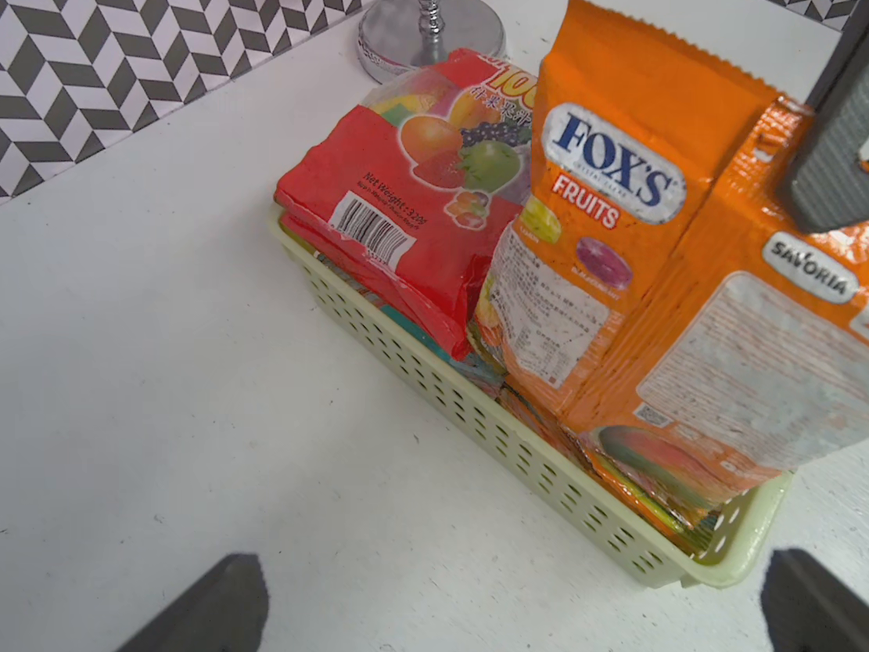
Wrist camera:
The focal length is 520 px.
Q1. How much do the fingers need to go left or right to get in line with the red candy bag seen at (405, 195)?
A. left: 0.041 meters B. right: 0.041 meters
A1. A

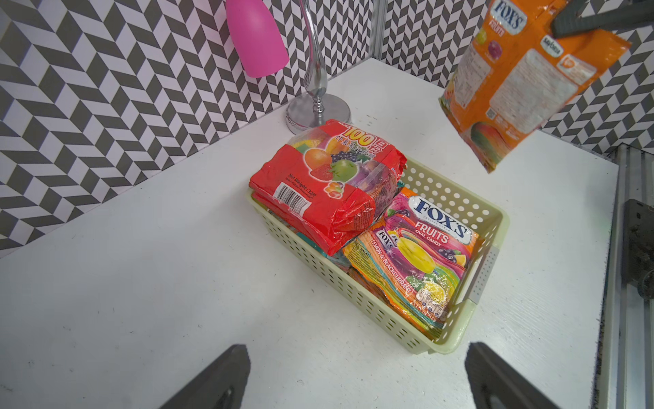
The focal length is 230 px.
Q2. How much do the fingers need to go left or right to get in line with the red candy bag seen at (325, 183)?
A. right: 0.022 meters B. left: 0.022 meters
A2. B

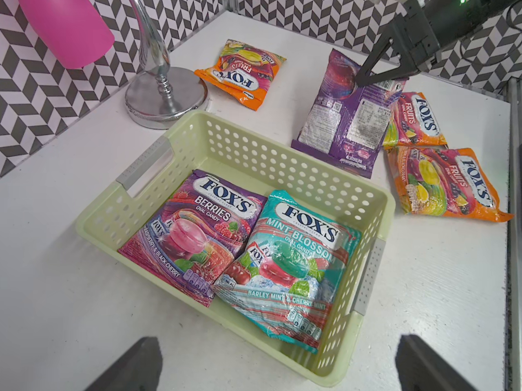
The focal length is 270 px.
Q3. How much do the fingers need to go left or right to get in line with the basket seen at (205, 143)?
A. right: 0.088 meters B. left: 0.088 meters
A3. B

